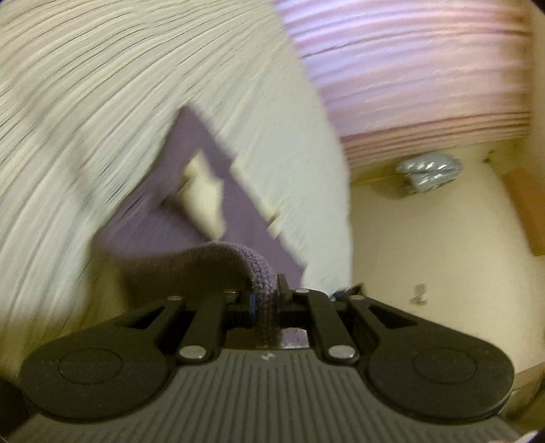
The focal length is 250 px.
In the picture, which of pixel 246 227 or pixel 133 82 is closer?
pixel 133 82

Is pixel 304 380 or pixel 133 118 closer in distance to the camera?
pixel 304 380

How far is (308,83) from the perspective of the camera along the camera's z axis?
1.08 meters

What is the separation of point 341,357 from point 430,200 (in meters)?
2.75

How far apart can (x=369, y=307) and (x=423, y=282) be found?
2213 mm

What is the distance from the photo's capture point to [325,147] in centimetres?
112.5

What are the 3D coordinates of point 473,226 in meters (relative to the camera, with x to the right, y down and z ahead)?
(1.918, 0.042, 1.866)

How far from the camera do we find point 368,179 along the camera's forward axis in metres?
2.48

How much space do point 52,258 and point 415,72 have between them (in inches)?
82.02

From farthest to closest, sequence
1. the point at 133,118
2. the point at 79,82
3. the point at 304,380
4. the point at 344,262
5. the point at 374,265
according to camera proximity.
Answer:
1. the point at 374,265
2. the point at 344,262
3. the point at 133,118
4. the point at 79,82
5. the point at 304,380

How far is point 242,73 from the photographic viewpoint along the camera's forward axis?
495mm

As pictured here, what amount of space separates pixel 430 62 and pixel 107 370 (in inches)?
82.41

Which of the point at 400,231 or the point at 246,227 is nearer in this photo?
the point at 246,227

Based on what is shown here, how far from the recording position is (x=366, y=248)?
7.611 feet

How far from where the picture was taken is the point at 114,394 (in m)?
0.04

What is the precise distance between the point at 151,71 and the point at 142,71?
15mm

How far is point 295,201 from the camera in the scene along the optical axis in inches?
25.98

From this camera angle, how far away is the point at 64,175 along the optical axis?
15.6 cm

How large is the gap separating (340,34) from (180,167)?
65.47 inches

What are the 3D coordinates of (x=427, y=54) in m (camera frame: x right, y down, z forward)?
(1.103, -1.184, 1.256)

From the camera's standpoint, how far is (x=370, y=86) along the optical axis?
159.8 centimetres

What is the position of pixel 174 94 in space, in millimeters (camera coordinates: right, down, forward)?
(-130, -171, 295)

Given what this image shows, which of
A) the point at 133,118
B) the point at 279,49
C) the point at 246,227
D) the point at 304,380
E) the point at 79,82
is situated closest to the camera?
the point at 304,380
